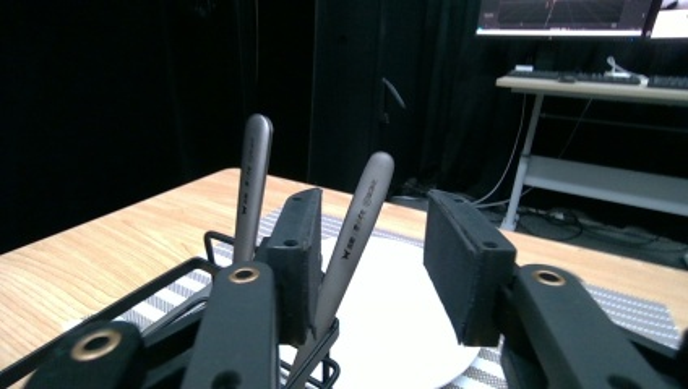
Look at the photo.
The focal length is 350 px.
Find the depth of point <531, 75>. No need to be exact. -> about 1.39 m
How far does the plate lie from the point of view of this shot? No need to be exact. -> about 0.30 m
Is it point <81, 132> or point <318, 339> that's farther from the camera? -> point <81, 132>
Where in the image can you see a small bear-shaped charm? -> The camera can't see the small bear-shaped charm from here.
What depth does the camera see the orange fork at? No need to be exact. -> This image doesn't seem to have an orange fork in it.
Range to the grey-handled utensil at pixel <357, 226>? No need to be exact. -> about 0.12 m
